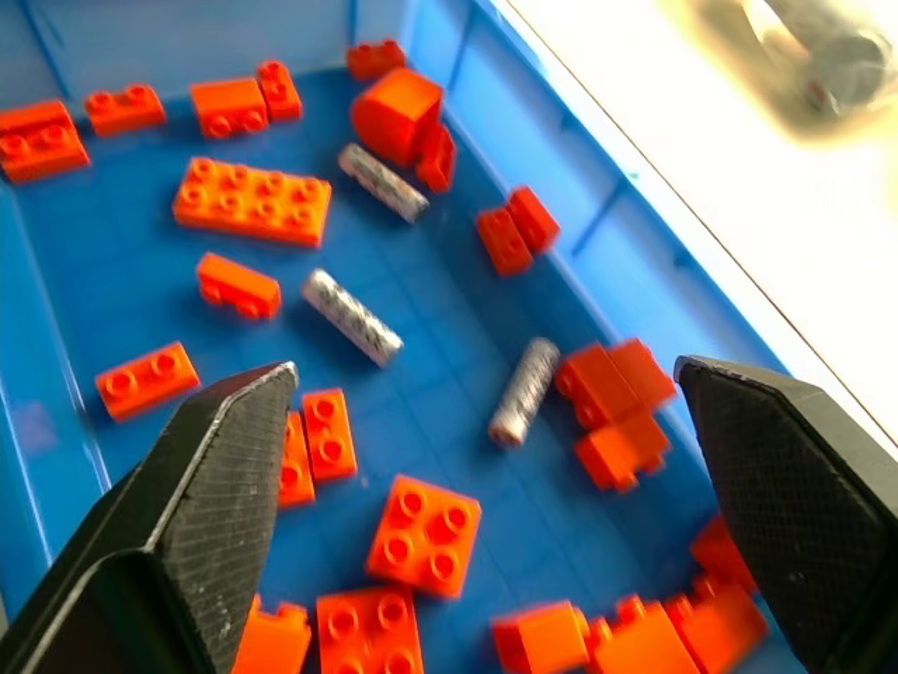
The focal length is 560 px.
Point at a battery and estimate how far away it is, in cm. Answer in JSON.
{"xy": [347, 315], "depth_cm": 20.5}
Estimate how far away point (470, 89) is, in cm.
26.7
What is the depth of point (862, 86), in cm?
34.0
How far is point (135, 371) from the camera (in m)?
0.18
